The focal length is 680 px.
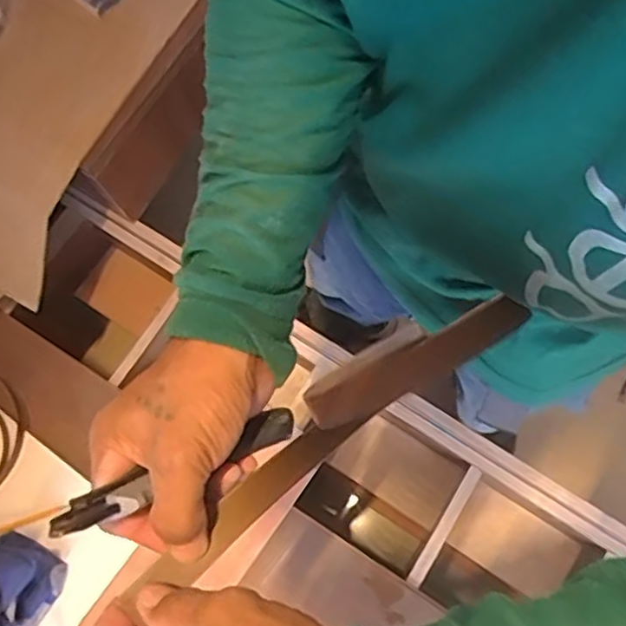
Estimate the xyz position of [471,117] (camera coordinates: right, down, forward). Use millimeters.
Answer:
(73, -90, 306)

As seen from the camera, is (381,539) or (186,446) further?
(381,539)

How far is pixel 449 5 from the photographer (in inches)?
11.24

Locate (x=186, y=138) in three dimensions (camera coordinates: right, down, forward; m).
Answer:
(-0.202, -0.282, 1.101)

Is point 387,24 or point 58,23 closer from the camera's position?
point 387,24

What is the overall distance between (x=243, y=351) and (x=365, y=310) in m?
0.36

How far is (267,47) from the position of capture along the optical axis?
1.194ft

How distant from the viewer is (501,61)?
27.5 cm

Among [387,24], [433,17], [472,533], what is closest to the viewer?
[433,17]

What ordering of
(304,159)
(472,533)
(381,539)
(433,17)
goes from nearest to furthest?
(433,17) < (304,159) < (472,533) < (381,539)

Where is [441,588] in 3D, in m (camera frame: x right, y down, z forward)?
(0.237, 0.504, 1.234)

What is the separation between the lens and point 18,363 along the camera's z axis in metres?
1.11

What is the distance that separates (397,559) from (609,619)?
106.8 cm

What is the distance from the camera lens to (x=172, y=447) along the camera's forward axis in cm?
34.0

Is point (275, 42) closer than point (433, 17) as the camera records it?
No

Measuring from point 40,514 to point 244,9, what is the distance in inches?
34.17

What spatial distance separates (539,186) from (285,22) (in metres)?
0.16

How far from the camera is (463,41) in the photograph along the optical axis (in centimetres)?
29.7

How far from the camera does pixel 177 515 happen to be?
34.2 centimetres

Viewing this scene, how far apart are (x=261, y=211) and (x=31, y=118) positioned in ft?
2.48

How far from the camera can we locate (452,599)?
4.024 feet

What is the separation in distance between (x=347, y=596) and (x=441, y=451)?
0.798ft

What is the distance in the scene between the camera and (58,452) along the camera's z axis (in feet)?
3.56
